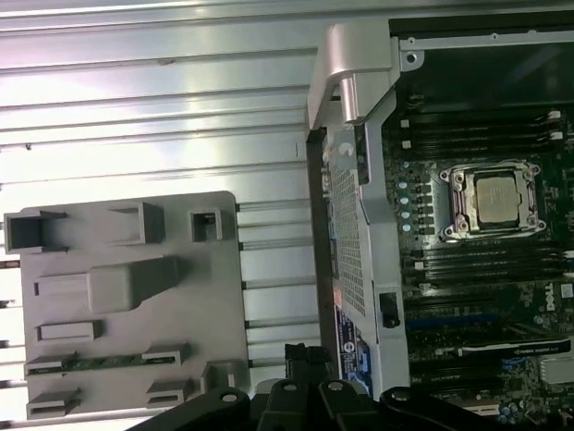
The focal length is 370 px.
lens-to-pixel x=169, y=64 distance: 38.2 centimetres
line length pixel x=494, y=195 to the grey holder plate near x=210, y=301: 29.8 centimetres
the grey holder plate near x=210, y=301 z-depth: 36.4 centimetres
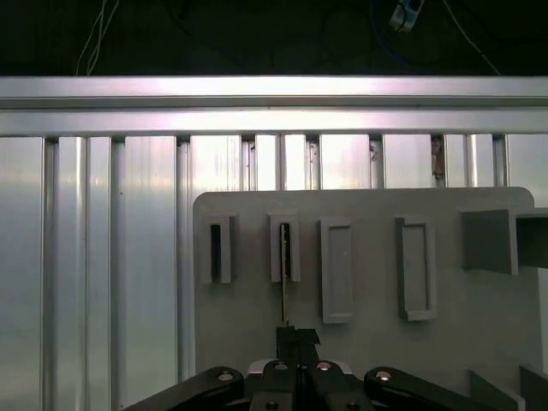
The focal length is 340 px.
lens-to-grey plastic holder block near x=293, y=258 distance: 17.7 centimetres
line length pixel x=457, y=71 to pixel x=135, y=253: 120.7 centimetres
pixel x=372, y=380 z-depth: 10.4 centimetres
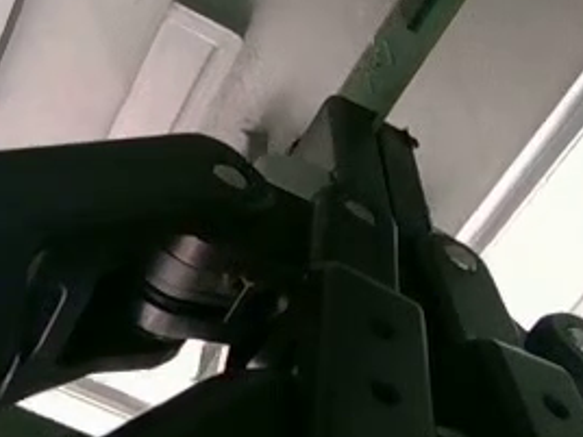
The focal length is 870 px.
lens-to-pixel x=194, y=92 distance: 19.3 centimetres
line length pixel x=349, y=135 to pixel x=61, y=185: 6.5 centimetres
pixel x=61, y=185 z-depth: 9.9 centimetres
